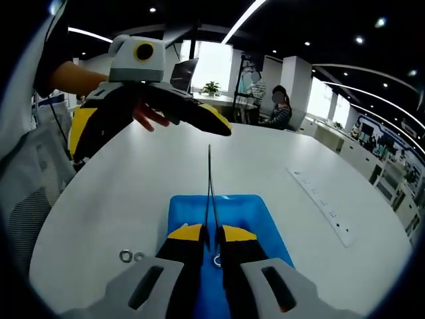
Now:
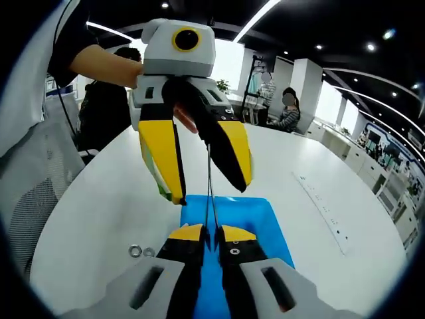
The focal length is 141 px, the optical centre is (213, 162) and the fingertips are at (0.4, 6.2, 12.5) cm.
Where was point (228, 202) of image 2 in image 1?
[222, 200]
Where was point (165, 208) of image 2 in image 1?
[157, 210]
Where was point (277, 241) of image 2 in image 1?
[273, 238]
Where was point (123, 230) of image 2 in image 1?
[114, 234]
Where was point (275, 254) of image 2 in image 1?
[273, 253]
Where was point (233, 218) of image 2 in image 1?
[227, 217]
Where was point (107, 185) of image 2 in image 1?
[98, 190]
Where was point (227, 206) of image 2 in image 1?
[220, 204]
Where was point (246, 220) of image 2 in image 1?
[240, 218]
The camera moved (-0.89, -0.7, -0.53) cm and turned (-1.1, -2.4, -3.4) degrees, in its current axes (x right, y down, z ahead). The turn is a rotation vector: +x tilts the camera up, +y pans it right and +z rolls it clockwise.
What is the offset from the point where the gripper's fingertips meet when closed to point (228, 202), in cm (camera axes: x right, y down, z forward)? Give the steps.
Same point in image 1: (222, 200)
Lens distortion: small
Corrected for the turn = (222, 200) rotated by (1.1, 2.4, 3.4) degrees = (226, 198)
Shift in y = 198 − 202 = -4 px, too small to triangulate
Estimated depth ≈ 18.5 cm
Right of the camera ≈ 2.1 cm
Down from the camera ≈ 5.4 cm
From the fingertips = (right, down, depth) − fingertips = (2.1, 5.4, 18.5) − (0.4, 6.2, 12.5) = (1.7, -0.8, 6.0) cm
Between the fingers? no
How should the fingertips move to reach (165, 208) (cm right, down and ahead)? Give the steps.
Same point in image 1: (157, 210)
Lens distortion: small
Corrected for the turn = (157, 210) rotated by (1.1, 2.4, 3.4) degrees = (161, 203)
Shift in y = 203 − 208 = -5 px, too small to triangulate
Estimated depth ≈ 21.2 cm
Right of the camera ≈ -7.8 cm
Down from the camera ≈ 7.5 cm
From the fingertips = (right, down, depth) − fingertips = (-7.8, 7.5, 21.2) − (0.4, 6.2, 12.5) = (-8.2, 1.3, 8.7) cm
Between the fingers? no
